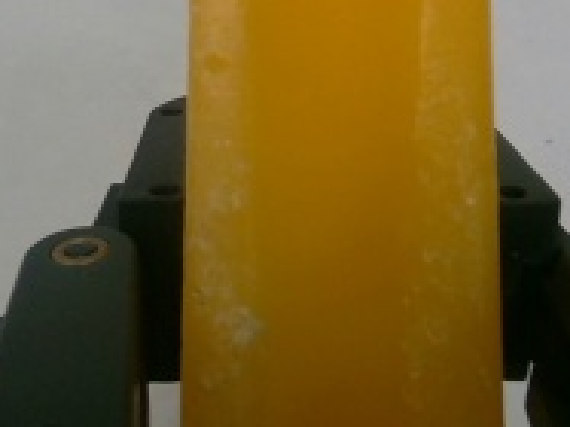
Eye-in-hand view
> What's the camera depth reading for the bar @ <339, 28>?
2.8 inches
> depth from camera for pixel <187, 358>
2.9 inches
> So how far is pixel <187, 358> from pixel <339, 172>?
1.0 inches
> Estimate depth: pixel <440, 19>.
2.9 inches
